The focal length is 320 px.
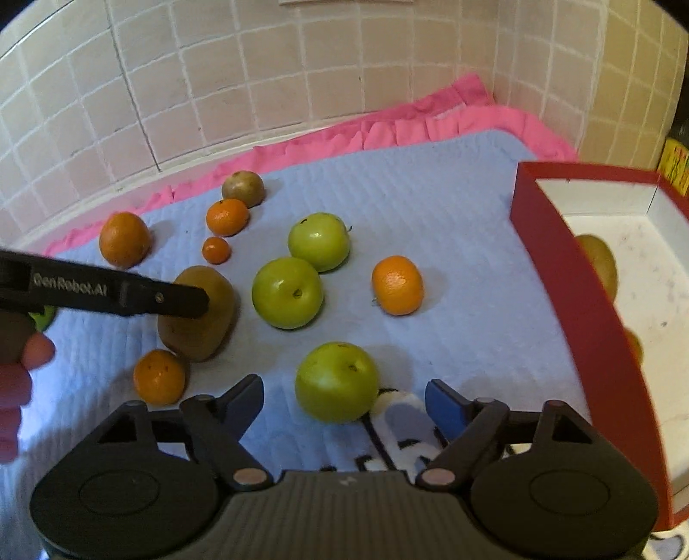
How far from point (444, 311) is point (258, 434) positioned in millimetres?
154

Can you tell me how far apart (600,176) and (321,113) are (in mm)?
357

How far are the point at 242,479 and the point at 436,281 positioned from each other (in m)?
0.220

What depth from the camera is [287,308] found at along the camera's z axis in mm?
209

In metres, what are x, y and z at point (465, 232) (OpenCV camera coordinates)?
(0.108, -0.065, 0.283)

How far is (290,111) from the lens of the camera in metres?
0.377

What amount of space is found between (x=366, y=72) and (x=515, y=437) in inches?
17.53

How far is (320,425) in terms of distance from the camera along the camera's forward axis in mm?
184

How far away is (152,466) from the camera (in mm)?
52

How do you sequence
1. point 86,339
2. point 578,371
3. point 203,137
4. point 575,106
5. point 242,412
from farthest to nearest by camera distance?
point 203,137, point 575,106, point 86,339, point 578,371, point 242,412

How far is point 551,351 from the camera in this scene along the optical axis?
0.204m

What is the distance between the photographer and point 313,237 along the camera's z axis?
0.782ft

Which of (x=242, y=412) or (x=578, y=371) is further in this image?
(x=578, y=371)

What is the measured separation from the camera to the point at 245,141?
390mm

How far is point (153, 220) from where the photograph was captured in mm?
328

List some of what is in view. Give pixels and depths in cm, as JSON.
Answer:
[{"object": "red box", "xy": [577, 293], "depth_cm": 18.8}, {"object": "brown fruit", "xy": [601, 263], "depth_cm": 18.7}, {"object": "green apple", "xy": [336, 381], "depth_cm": 16.0}, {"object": "mandarin", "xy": [397, 284], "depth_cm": 21.3}]

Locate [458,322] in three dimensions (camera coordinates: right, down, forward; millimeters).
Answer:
(79, 14, 225)

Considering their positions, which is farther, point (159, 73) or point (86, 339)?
point (159, 73)
